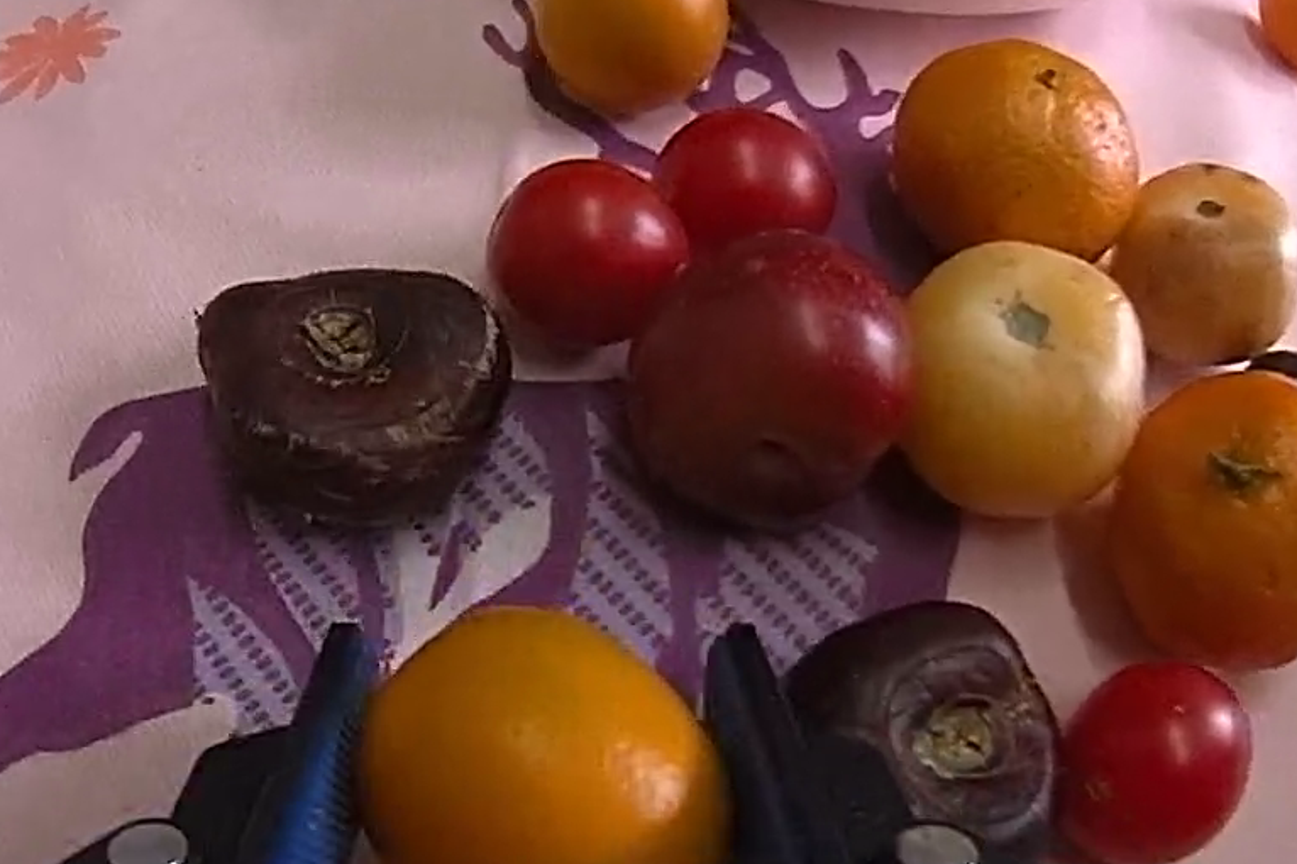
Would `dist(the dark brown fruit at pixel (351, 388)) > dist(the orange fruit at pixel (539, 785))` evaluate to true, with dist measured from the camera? yes
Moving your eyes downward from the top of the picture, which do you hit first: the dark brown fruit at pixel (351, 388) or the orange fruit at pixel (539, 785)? the dark brown fruit
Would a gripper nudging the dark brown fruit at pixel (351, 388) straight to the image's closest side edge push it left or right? left
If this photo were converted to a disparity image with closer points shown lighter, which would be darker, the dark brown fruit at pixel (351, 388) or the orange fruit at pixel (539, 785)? the dark brown fruit
